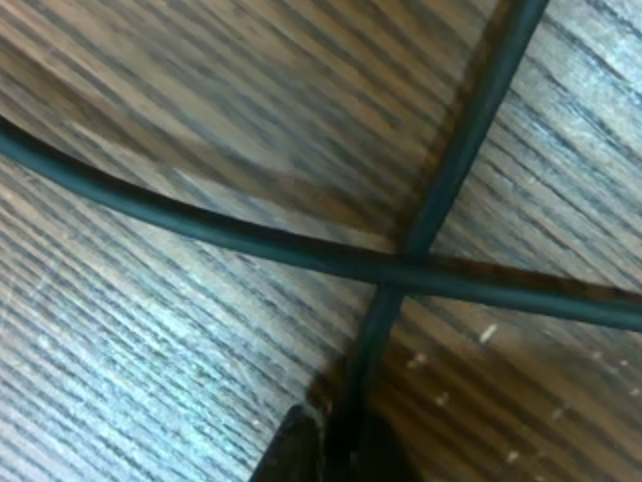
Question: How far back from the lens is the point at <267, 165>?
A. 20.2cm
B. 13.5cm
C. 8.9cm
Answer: C

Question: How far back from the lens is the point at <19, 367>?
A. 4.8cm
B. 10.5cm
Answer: B

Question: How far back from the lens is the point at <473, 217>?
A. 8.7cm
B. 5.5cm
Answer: A

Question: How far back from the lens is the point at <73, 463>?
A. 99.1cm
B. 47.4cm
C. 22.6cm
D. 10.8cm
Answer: D

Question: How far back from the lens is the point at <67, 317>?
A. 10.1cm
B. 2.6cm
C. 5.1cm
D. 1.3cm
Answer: A

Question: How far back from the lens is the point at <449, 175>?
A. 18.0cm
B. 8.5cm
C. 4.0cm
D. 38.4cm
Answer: B

